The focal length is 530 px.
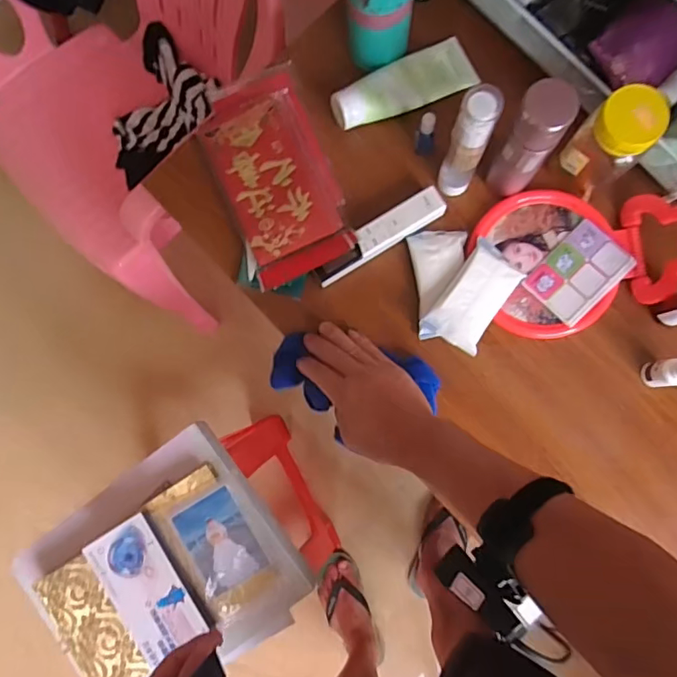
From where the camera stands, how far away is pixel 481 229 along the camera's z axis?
55.5cm

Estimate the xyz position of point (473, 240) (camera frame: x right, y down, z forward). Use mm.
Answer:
(140, -101, 552)

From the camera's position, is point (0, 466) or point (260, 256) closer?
point (260, 256)

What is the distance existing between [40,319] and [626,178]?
67.16 inches

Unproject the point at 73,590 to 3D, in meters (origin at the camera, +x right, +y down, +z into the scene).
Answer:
(-0.367, 0.349, 0.723)

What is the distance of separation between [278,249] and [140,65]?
67.4cm

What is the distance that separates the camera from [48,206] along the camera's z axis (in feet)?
3.046

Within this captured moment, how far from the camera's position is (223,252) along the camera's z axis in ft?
1.898

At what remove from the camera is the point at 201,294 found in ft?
4.183

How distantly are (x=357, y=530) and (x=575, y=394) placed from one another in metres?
0.792

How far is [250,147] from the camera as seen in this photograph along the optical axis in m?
0.572

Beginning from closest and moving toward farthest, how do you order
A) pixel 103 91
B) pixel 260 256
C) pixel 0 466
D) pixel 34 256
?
pixel 260 256 < pixel 103 91 < pixel 0 466 < pixel 34 256

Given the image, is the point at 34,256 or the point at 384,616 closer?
the point at 384,616

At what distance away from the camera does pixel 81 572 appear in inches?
28.36

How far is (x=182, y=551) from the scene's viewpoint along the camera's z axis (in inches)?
28.32

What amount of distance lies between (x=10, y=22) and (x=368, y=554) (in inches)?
48.28

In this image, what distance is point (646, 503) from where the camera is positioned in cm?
52.5

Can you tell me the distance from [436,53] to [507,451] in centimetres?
42.7

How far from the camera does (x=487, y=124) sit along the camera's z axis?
0.443 m

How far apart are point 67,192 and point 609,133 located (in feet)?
2.790

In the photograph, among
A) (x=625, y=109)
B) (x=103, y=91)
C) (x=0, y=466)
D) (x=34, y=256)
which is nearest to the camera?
(x=625, y=109)

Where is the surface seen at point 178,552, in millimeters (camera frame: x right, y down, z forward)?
(-221, 294, 720)
